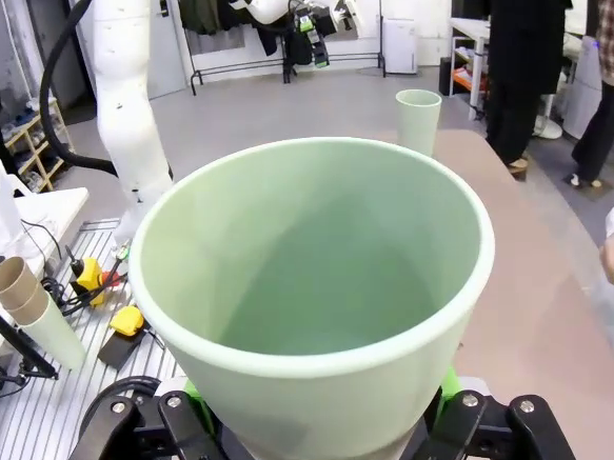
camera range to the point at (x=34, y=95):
2715 mm
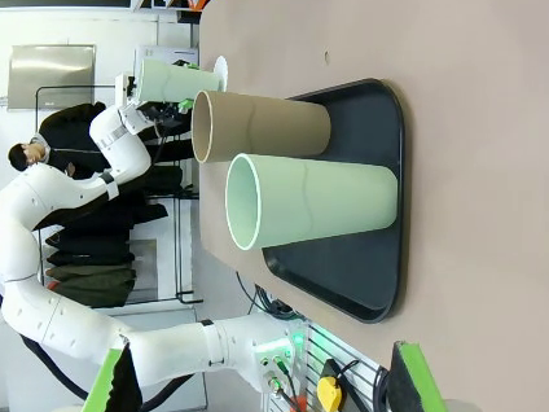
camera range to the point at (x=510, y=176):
337 mm
